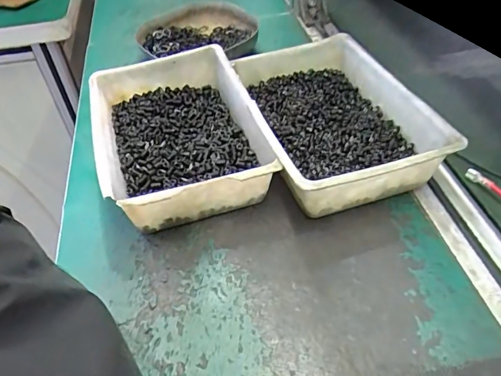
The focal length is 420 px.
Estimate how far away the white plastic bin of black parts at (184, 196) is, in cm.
38.7
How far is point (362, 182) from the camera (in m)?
0.351
